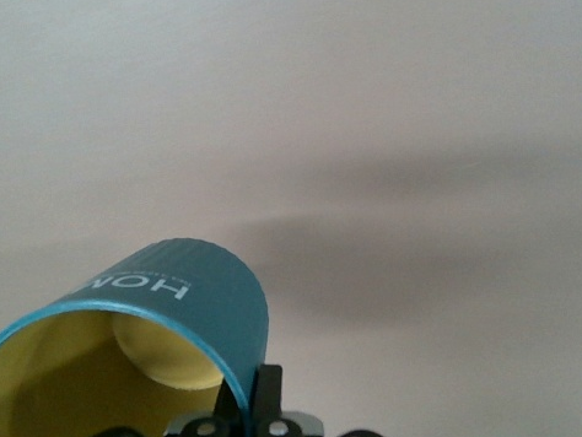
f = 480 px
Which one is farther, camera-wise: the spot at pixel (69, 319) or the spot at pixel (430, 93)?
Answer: The spot at pixel (430, 93)
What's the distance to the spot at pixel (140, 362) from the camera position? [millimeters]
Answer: 212 millimeters
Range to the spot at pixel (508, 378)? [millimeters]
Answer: 386 millimeters
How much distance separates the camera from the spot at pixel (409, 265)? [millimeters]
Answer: 358 millimeters
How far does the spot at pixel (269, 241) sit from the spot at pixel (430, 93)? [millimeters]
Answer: 152 millimeters
